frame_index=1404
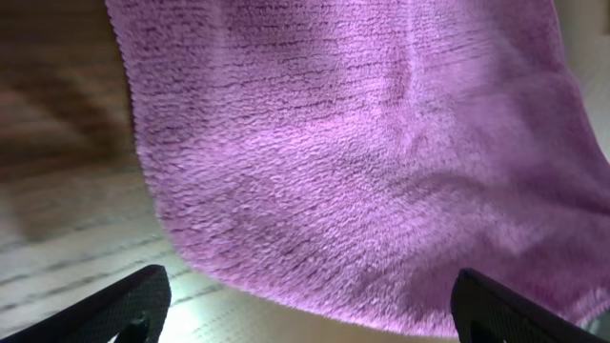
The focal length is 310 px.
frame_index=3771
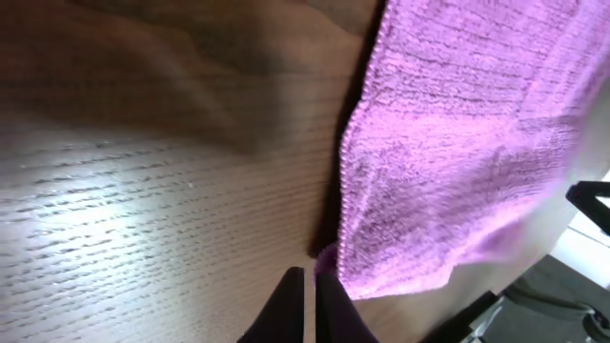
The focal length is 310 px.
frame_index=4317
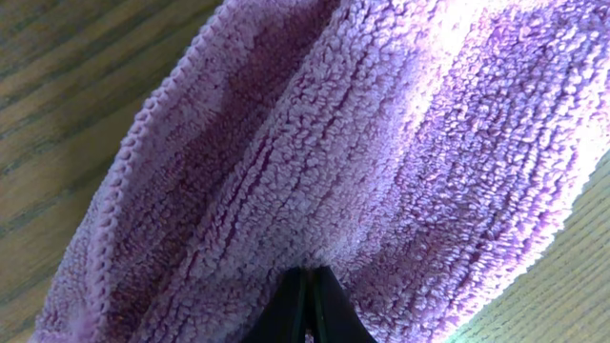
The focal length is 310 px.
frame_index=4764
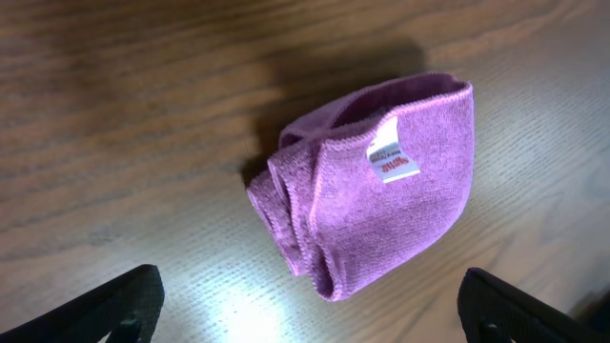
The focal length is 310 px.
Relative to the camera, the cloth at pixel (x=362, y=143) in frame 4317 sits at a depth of 8 centimetres.
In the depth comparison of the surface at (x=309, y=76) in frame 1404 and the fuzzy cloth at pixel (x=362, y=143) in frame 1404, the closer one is the surface at (x=309, y=76) in frame 1404.
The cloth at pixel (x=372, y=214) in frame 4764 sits 19 centimetres from the camera.
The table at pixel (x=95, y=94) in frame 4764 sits 16 centimetres from the camera.
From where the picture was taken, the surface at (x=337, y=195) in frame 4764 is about 16 centimetres away.
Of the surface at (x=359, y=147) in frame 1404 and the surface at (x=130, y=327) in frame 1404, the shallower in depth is the surface at (x=130, y=327) in frame 1404.
